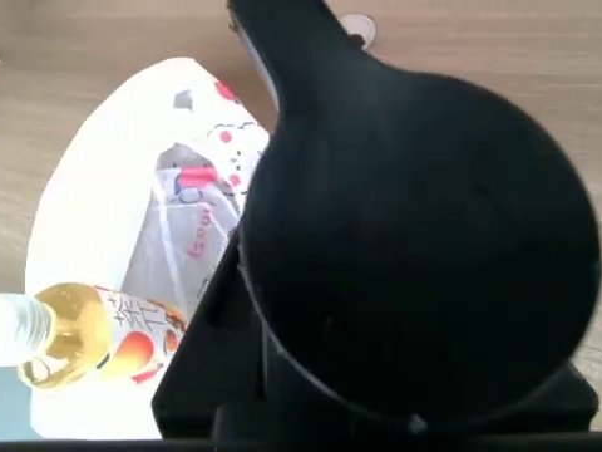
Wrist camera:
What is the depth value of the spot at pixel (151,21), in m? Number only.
0.569

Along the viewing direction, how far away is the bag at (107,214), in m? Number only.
0.422

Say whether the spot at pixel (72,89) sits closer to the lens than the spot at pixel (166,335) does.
nope

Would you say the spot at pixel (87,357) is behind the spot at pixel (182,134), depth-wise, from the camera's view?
nope

